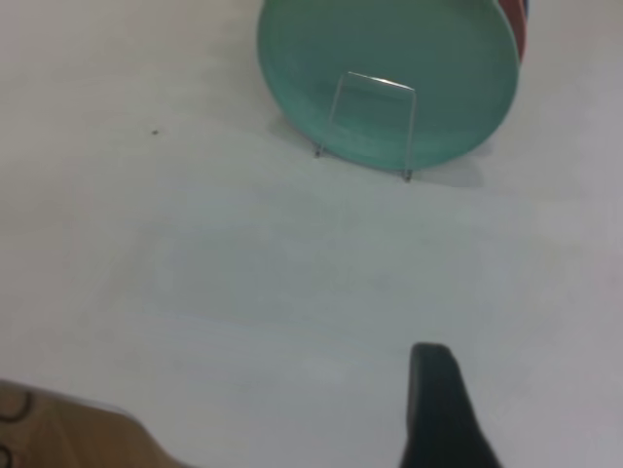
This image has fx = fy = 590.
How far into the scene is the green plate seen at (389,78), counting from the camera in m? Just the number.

0.497

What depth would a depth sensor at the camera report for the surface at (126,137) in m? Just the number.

0.544

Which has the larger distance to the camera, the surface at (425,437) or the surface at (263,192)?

surface at (263,192)

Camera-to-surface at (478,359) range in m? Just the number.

0.449

